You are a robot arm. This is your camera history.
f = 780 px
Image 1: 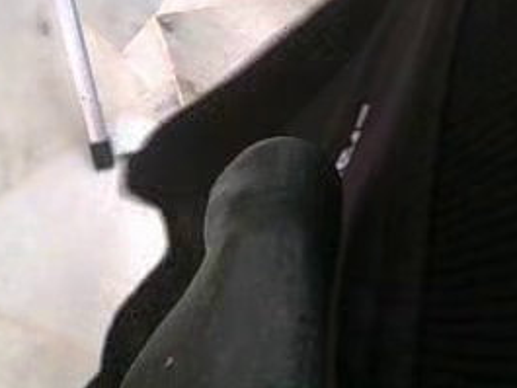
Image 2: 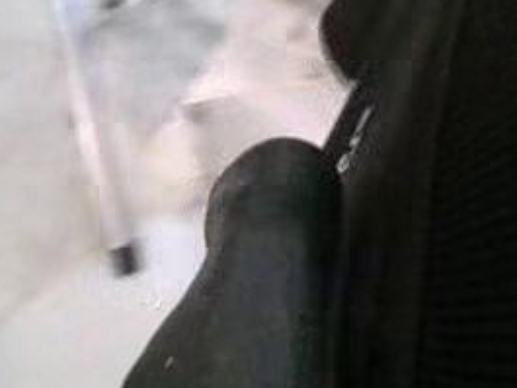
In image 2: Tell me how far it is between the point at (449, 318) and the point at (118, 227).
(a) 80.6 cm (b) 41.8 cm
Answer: (a) 80.6 cm
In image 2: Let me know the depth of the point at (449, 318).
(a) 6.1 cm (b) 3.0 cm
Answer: (a) 6.1 cm
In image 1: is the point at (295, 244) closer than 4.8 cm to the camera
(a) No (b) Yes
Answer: (a) No
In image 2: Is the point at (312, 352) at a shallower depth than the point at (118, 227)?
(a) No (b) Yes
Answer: (b) Yes
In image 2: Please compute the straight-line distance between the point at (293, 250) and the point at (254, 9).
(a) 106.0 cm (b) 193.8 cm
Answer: (a) 106.0 cm
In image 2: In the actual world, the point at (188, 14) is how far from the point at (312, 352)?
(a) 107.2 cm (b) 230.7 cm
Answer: (a) 107.2 cm
